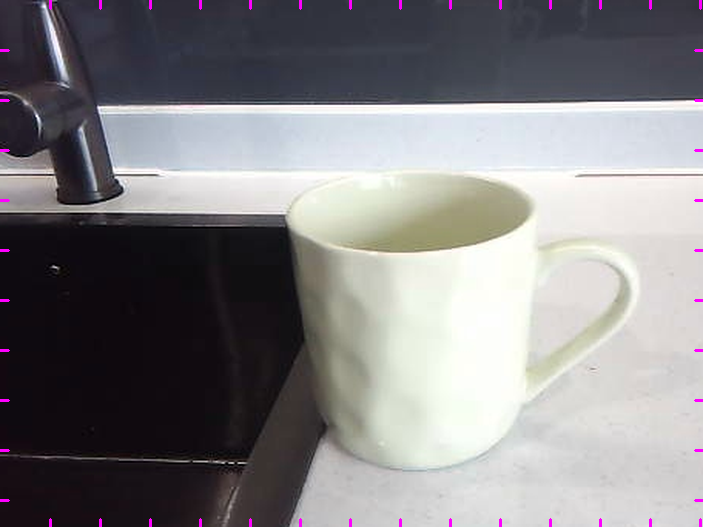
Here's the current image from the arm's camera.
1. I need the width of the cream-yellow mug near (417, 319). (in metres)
0.127
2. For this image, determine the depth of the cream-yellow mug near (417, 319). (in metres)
0.231
